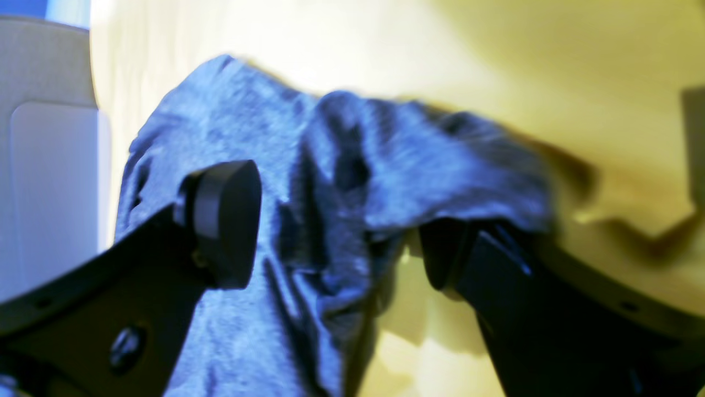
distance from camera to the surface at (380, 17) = 5 inches
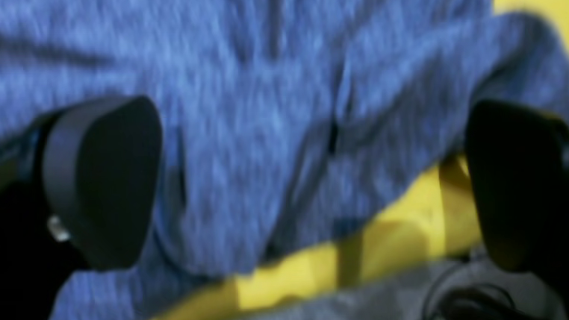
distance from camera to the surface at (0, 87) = 7 inches
